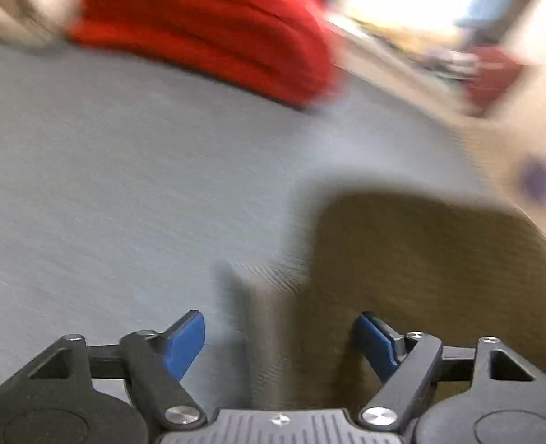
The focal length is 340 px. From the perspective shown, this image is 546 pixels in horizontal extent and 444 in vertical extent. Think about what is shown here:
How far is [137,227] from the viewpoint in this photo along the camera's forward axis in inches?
13.30

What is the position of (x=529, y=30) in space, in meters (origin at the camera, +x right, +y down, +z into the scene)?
(1.195, -0.926, 1.048)

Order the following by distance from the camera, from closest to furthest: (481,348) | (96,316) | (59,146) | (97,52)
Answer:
(481,348) → (96,316) → (59,146) → (97,52)

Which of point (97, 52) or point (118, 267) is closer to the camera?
point (118, 267)

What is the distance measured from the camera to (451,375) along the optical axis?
0.276ft

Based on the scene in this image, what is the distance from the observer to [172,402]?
63 mm

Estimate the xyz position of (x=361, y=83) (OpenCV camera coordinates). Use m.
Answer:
(0.293, -0.469, 1.044)

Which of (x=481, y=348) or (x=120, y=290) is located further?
(x=120, y=290)

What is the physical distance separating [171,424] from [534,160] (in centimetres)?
151.7

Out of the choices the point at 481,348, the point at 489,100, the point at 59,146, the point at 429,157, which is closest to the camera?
the point at 481,348

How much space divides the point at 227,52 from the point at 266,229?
392 mm

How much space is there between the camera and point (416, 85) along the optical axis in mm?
1182

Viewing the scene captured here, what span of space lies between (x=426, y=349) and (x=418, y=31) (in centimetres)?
150.0

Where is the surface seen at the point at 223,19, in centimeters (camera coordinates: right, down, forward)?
(-9.3, -36.8, 53.1)

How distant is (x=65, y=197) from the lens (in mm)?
321

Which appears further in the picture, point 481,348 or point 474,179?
point 474,179

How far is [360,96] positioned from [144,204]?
30.65 inches

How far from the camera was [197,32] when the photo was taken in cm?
55.4

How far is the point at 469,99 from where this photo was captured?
123.4 cm

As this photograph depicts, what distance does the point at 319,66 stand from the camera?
63.1 cm

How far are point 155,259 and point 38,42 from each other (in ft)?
1.704

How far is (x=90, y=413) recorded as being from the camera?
0.054 metres

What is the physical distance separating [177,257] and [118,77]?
383 millimetres
